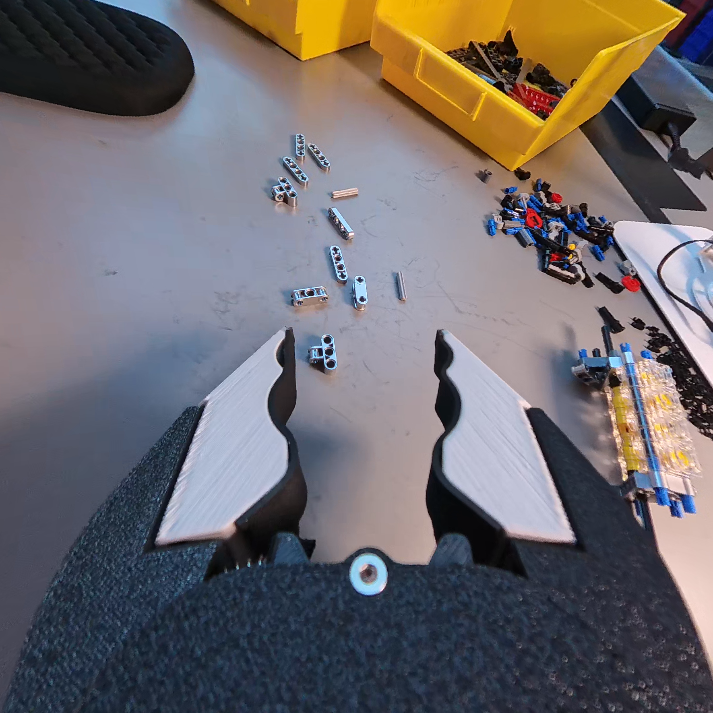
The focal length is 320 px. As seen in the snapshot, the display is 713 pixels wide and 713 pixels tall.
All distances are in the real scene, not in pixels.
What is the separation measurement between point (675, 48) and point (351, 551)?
18.413 feet

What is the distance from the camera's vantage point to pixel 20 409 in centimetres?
15.5

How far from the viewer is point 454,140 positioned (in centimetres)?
34.3

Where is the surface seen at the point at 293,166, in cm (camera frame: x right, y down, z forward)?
(-5.0, -15.3, 26.8)

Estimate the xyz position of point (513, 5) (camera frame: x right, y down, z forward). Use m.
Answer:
(0.217, -0.482, 0.453)

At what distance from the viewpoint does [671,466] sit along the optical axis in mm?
157

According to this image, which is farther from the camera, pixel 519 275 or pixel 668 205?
pixel 668 205

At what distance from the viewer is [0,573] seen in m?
0.127

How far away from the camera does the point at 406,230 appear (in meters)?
0.263

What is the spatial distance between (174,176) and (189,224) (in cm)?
4.8

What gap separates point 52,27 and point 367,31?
1.001 ft

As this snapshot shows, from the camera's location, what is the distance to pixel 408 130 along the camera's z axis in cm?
33.5

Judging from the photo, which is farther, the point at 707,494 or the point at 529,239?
the point at 529,239

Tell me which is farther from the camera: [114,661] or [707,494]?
[707,494]

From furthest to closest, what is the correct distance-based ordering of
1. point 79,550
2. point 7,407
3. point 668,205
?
point 668,205 > point 7,407 > point 79,550

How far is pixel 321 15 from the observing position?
13.00 inches

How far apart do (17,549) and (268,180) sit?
258 mm

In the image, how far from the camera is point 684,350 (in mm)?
257

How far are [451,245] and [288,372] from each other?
206mm

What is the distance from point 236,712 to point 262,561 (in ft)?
0.101

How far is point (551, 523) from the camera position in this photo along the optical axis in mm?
61

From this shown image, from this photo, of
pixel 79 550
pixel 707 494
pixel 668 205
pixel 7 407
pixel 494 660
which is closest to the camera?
pixel 494 660

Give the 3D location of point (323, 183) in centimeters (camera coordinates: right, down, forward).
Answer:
(-2.6, -14.1, 27.1)
